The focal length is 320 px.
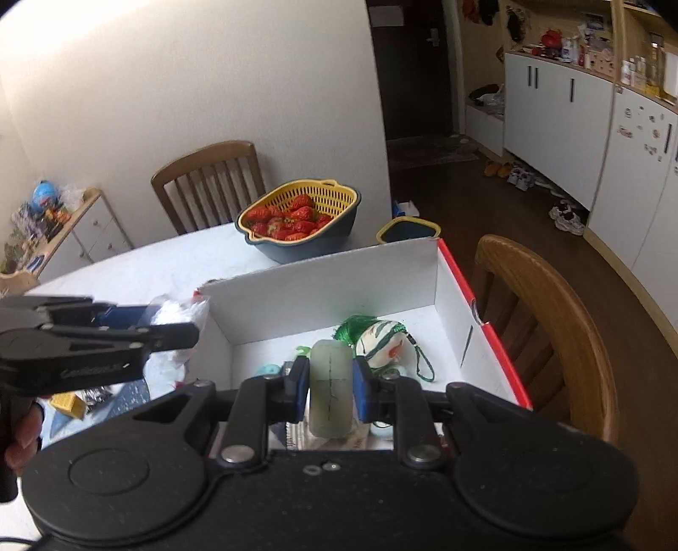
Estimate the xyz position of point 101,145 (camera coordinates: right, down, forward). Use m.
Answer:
(-0.989, -0.615, 0.973)

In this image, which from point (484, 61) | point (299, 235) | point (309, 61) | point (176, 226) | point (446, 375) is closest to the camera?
point (446, 375)

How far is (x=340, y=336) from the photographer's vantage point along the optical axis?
0.360m

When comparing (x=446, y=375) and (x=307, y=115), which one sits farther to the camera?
(x=307, y=115)

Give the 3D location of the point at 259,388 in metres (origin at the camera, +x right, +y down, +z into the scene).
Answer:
(-0.021, 0.029, 0.088)

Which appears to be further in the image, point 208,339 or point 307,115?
point 307,115

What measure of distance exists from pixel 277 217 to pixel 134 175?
41.69 inches

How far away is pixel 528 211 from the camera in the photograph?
170.7cm

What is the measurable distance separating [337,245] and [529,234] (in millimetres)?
1590

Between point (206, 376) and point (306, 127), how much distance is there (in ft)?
3.631

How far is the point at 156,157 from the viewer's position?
108.4 cm

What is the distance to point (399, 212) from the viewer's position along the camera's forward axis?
4.872 feet

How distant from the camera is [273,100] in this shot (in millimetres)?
1036

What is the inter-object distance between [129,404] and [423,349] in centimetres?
40.2

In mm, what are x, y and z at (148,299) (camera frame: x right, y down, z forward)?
(-337, 20, 507)

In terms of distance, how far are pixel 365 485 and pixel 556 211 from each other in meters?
2.093

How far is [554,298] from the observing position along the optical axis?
340 mm

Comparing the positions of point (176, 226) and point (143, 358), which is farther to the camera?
point (176, 226)

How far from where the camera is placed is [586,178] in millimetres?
1276

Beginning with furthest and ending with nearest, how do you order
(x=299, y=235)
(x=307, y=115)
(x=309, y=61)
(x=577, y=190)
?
(x=577, y=190)
(x=307, y=115)
(x=309, y=61)
(x=299, y=235)

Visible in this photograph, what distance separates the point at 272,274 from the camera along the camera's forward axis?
0.332m

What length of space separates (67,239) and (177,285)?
2.688 ft

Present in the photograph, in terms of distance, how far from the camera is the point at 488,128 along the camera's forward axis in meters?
2.144
